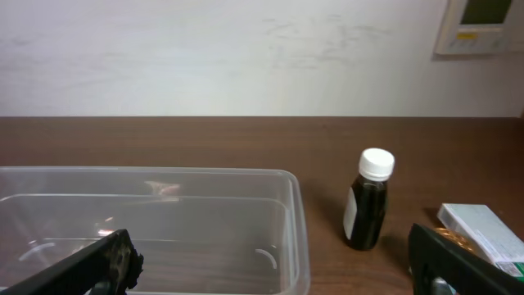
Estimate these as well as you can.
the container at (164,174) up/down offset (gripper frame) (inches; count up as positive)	-2.5
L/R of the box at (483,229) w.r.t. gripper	right
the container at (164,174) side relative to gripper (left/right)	left
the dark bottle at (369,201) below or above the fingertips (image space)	above
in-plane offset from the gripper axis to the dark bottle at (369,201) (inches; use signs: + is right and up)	4.3, -3.5
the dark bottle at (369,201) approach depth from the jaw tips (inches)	5.9
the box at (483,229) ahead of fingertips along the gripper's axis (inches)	6.0
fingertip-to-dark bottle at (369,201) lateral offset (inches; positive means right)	4.3
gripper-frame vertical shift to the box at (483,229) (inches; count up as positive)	-5.1
